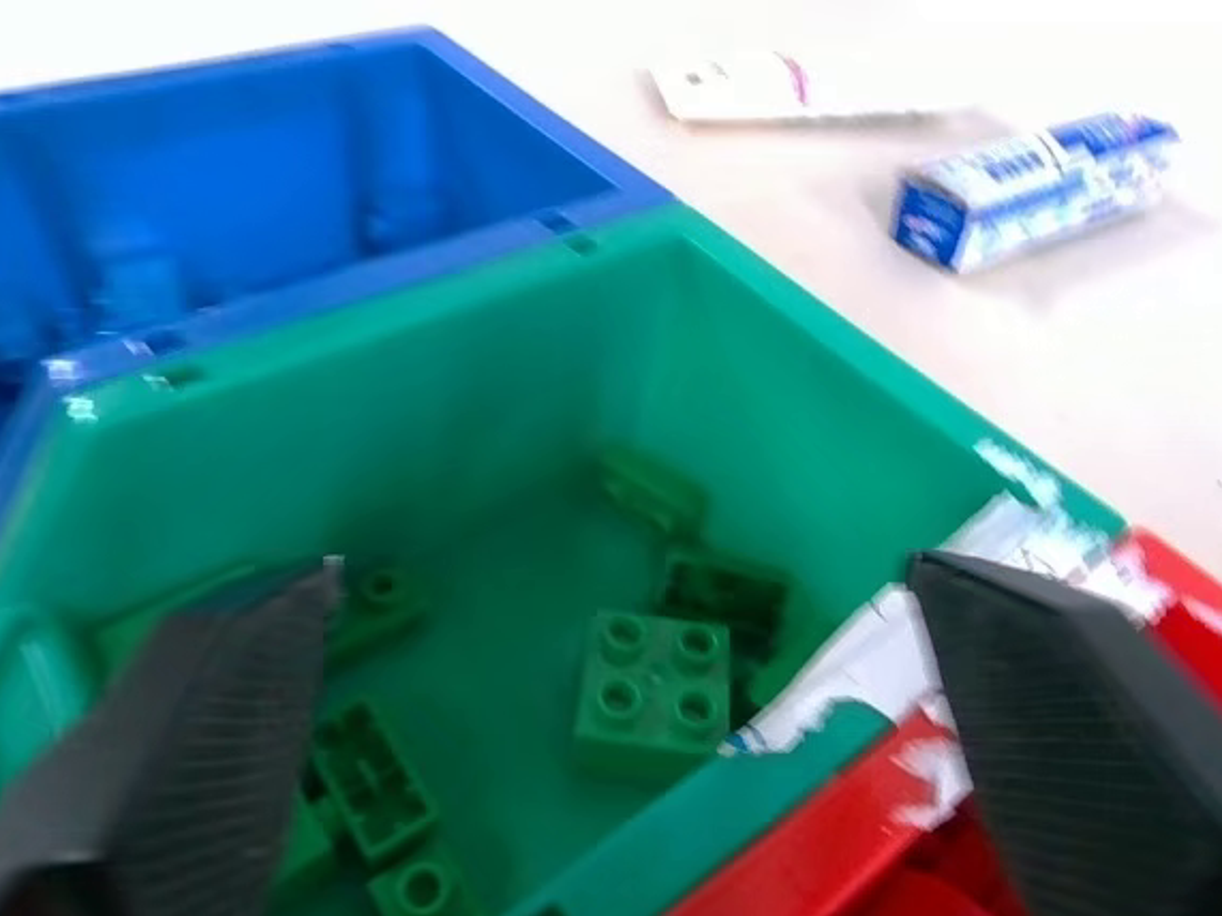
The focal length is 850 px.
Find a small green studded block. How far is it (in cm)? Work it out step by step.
Position in the image: (655, 675)
Endpoints: (645, 779), (666, 620)
Size in pixels = √((666 − 645)² + (779 − 620)²) = 160 px
Physical size ≈ 3.4 cm
Depth = focal length × physical size / size in pixels = 850 × 3.4 / 160 = 18.1 cm
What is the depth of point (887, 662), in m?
0.131
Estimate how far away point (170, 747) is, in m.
0.060
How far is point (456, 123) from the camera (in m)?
0.253
